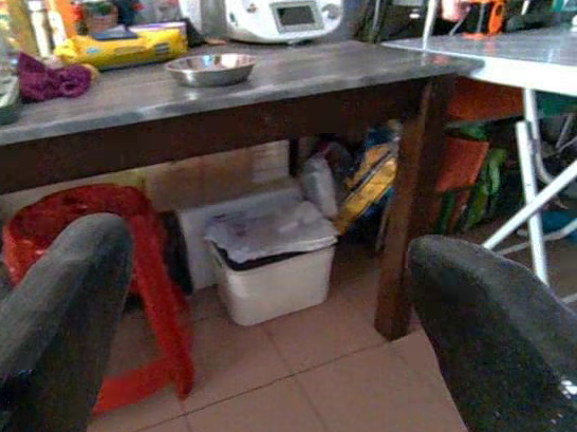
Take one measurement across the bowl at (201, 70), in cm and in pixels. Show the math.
Physical span ~ 12.8 cm
Endpoints: (170, 72), (252, 68)
Span in pixels = sqrt((252 - 170)**2 + (72 - 68)**2) = 82 px
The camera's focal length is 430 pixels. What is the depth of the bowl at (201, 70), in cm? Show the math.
Distance = focal length * physical span / span in pixels = 430 * 12.8 / 82 = 67.1 cm
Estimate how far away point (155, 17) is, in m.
1.12
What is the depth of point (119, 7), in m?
1.05
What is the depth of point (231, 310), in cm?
116.1
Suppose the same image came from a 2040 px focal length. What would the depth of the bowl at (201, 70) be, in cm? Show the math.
Distance = focal length * physical span / span in pixels = 2040 * 12.8 / 82 = 318.4 cm
